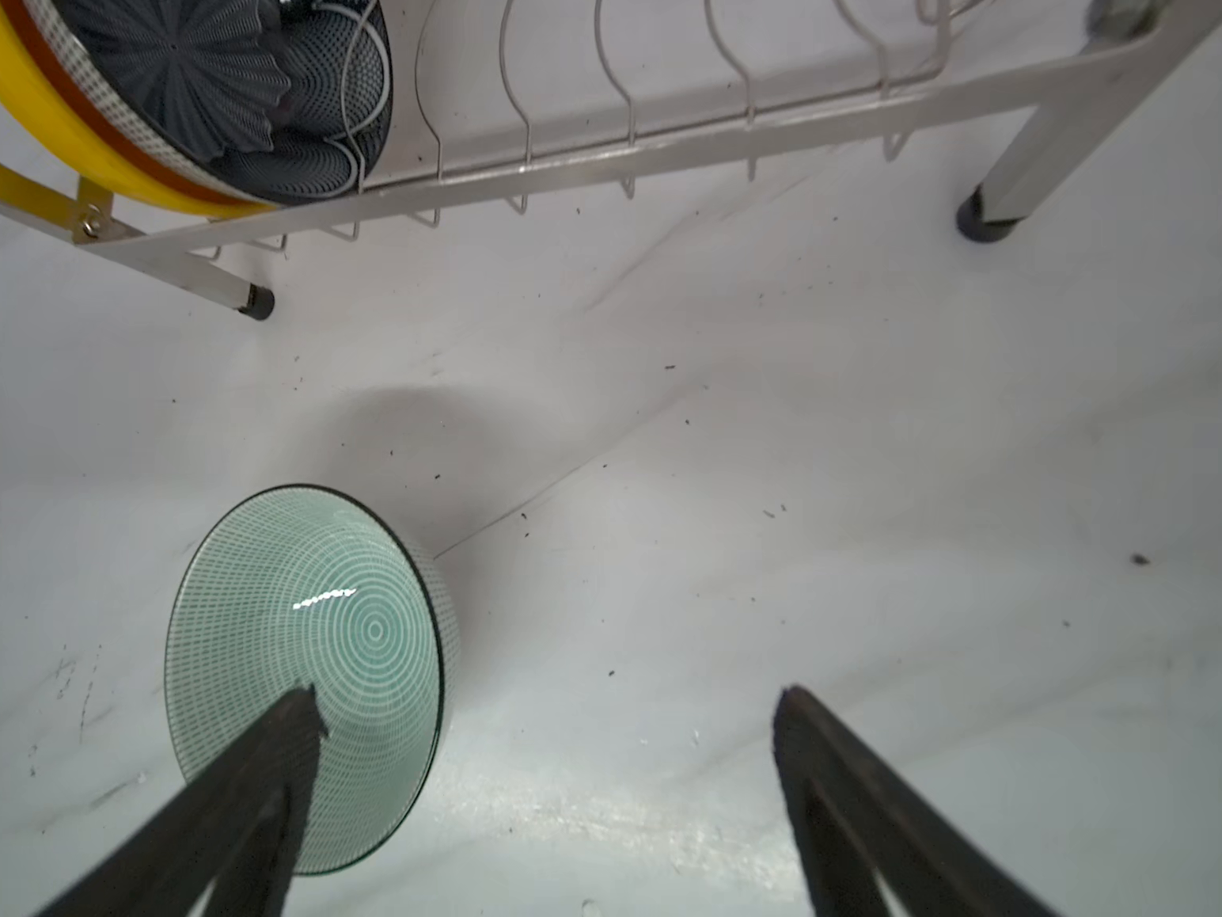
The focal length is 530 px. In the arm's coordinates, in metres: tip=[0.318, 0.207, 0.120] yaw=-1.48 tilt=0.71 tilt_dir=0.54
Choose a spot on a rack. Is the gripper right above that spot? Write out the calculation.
Rack: pixel (556, 34)
Going straight down, the gripper lands at: (636, 609)
Offset right in the image ≈ -0.026 m
Offset up in the image ≈ 0.227 m
Image right, in the arm's axes = (cos(yaw), sin(yaw)) = (cos(-1.48), sin(-1.48)) = (0.091, -0.996)
Image up, in the arm's axes = (-sin(yaw), cos(yaw)) = (0.996, 0.091)
Move = offset right · image right + offset up · image up = -0.026 · (0.091, -0.996) + 0.227 · (0.996, 0.091) = (0.224, 0.047) m
Goal = tip + move = (0.318, 0.207) + (0.224, 0.047) = (0.542, 0.254) m
Length of the move = √(0.224² + 0.047²) = 0.229 m
Lined up (within 0.02 m)? 0.229 ≥ 0.02, so no
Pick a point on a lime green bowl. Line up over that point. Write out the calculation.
Lime green bowl: pixel (309, 602)
Going straight down, the gripper lands at: (636, 609)
Offset right in the image ≈ -0.135 m
Offset up in the image ≈ -0.001 m
Image right, in the arm's axes = (cos(yaw), sin(yaw)) = (cos(-1.48), sin(-1.48)) = (0.091, -0.996)
Image up, in the arm's axes = (-sin(yaw), cos(yaw)) = (0.996, 0.091)
Move = offset right · image right + offset up · image up = -0.135 · (0.091, -0.996) + (-0.001) · (0.996, 0.091) = (-0.013, 0.134) m
Goal = tip + move = (0.318, 0.207) + (-0.013, 0.134) = (0.305, 0.341) m
Length of the move = √((-0.013)² + 0.134²) = 0.135 m
Lined up already (within 0.02 m)? 0.135 ≥ 0.02, so no
